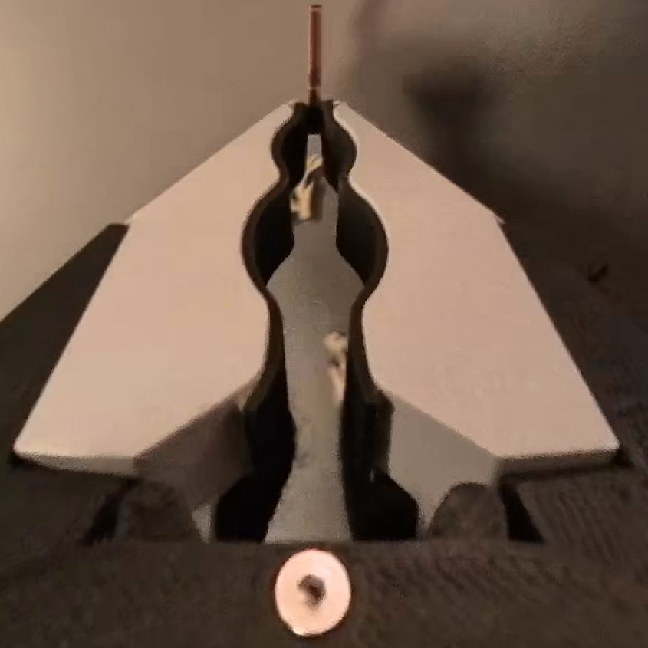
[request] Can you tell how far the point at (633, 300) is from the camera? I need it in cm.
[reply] Close to 17.5 cm.
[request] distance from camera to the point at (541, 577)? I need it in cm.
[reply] Depth: 5.8 cm.
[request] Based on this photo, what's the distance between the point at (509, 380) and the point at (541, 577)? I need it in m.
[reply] Estimated: 0.023 m.
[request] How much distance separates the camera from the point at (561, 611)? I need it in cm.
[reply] Approximately 5.7 cm.
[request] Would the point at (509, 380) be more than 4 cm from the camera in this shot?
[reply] yes
